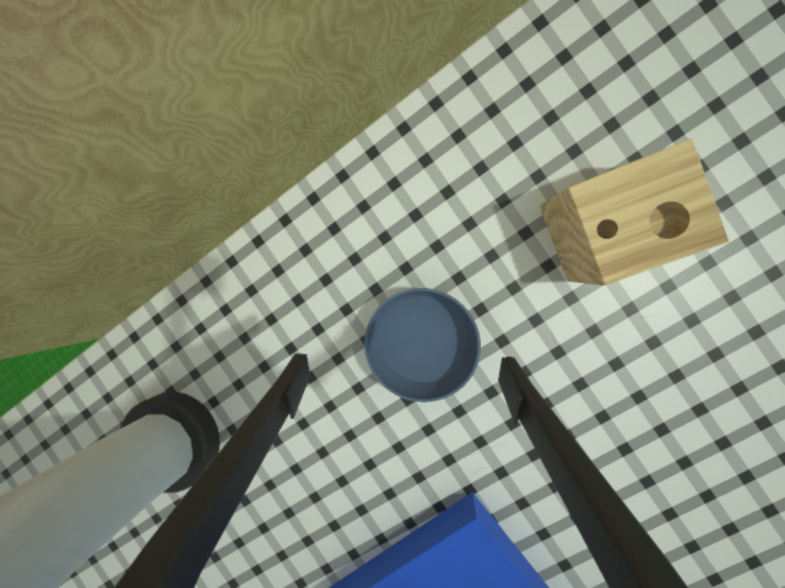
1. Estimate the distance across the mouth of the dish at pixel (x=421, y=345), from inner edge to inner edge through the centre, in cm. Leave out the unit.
8.5
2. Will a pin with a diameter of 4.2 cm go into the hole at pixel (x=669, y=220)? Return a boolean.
False
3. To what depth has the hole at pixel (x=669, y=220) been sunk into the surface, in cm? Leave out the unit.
1.2
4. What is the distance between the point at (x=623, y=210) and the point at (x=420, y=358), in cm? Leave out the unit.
17.5
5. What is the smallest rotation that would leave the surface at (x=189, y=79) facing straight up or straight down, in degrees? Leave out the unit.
90
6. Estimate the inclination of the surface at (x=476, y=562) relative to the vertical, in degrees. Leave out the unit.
90
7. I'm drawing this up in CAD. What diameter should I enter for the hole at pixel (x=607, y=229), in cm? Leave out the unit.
1.2
